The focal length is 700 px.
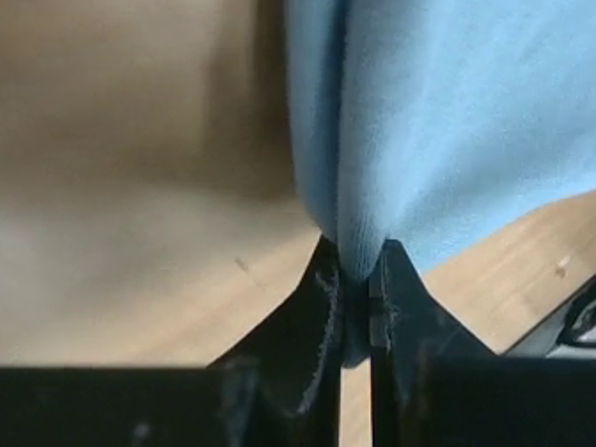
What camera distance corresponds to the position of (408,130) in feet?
0.44

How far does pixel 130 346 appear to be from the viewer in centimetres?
14.9

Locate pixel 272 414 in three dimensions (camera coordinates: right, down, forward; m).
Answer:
(-0.001, 0.012, 0.044)

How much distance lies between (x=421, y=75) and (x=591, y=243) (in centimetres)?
32.5

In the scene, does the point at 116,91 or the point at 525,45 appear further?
the point at 525,45

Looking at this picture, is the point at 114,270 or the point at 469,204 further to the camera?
the point at 469,204

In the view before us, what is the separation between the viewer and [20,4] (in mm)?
80

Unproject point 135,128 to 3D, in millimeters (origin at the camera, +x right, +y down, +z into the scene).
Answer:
(-24, -14, 105)

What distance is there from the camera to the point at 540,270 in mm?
359

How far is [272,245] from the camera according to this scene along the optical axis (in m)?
0.16

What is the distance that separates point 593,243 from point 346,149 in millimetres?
336

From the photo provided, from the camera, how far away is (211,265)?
0.481ft

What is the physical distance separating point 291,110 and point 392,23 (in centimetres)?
2.3

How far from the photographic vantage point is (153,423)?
0.03m

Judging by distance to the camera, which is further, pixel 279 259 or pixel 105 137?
pixel 279 259

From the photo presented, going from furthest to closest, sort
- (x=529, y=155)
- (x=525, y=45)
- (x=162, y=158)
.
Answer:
(x=529, y=155), (x=525, y=45), (x=162, y=158)

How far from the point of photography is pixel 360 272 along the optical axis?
12.1 cm

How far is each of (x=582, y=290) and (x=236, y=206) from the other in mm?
423

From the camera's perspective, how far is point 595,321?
1.783 feet

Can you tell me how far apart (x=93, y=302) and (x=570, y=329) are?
1.536 feet

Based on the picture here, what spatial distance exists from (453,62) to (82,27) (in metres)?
0.08

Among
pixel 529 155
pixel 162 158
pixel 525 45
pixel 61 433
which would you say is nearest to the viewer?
pixel 61 433

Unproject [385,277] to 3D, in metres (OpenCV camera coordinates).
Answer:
(0.014, 0.009, 0.114)
